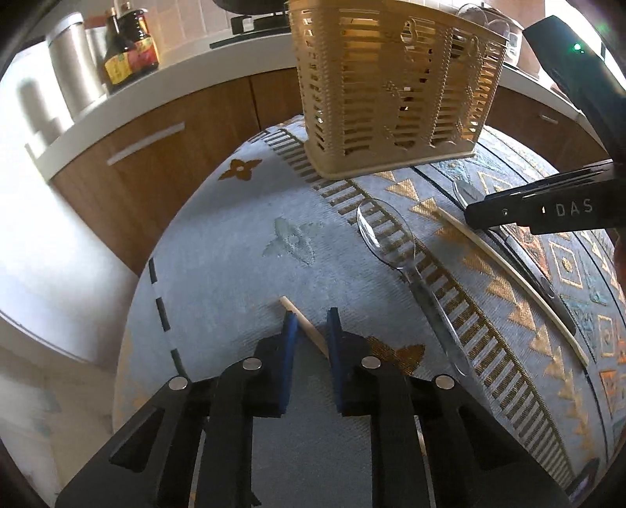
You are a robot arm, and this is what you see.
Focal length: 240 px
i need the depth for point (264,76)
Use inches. The camera is 9.7 inches from point (264,76).
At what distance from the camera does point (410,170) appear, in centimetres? I'd say 19.0 centimetres.
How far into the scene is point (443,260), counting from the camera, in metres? Point (443,260) sits about 0.142 metres away.
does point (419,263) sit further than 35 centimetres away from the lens No
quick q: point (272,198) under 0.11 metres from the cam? No
